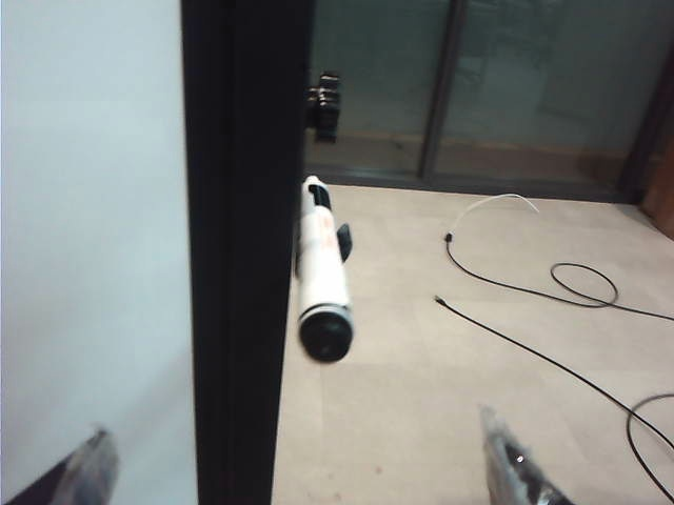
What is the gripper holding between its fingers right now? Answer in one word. Nothing
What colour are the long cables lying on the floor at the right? The long cables are mostly black.
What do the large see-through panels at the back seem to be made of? Glass
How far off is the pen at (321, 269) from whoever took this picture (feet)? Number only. 0.5
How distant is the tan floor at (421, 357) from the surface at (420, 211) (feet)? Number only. 3.3
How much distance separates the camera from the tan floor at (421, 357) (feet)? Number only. 4.5
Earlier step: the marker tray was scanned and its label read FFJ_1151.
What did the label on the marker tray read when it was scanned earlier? FFJ_1151
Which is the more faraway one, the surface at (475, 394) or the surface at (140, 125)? surface at (475, 394)
